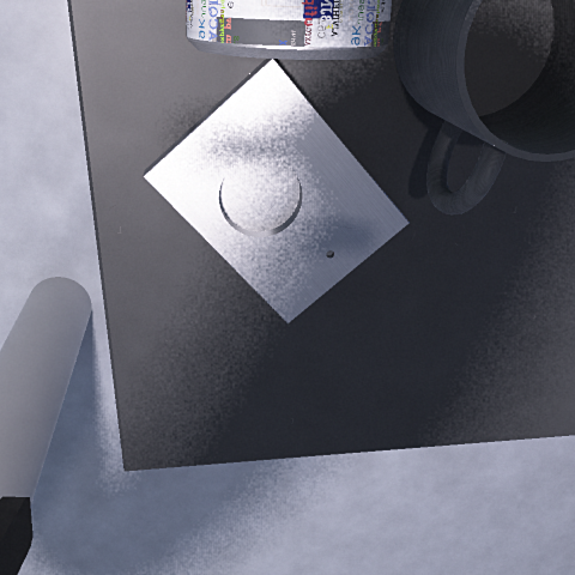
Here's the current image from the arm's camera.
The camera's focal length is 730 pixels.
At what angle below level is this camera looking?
about 67°
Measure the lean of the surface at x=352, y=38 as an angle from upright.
about 62°
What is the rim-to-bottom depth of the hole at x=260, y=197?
about 9 mm
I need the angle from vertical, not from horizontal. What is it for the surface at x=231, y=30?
about 54°
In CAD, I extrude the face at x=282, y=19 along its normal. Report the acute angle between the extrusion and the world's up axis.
about 11°
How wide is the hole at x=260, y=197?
about 42 mm
